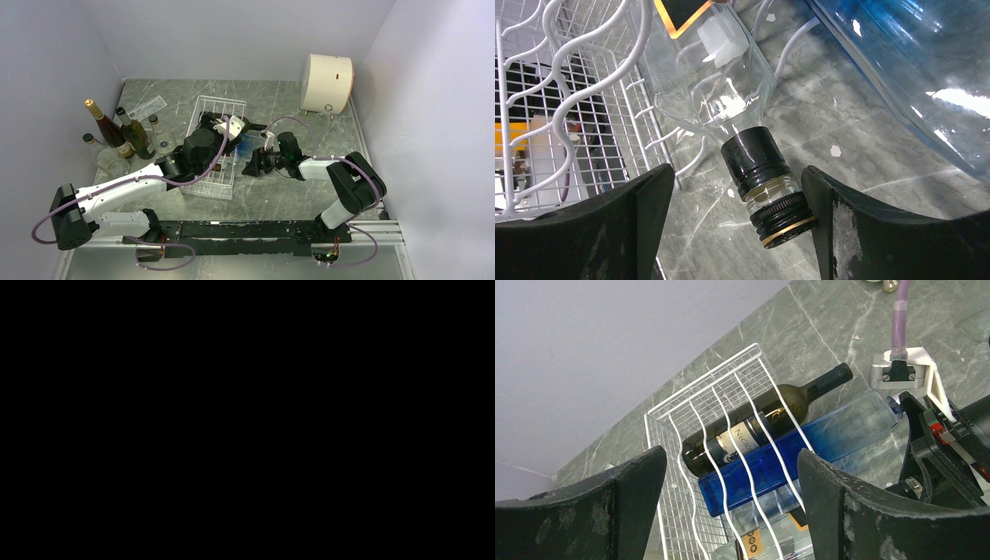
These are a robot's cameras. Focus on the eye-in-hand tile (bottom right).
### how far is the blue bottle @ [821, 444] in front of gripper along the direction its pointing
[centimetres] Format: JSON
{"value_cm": 10.2}

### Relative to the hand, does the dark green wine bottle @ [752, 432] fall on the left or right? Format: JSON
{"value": "right"}

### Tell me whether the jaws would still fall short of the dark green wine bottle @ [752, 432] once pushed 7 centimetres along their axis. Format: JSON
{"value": true}

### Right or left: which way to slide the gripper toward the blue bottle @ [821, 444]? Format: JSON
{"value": "right"}

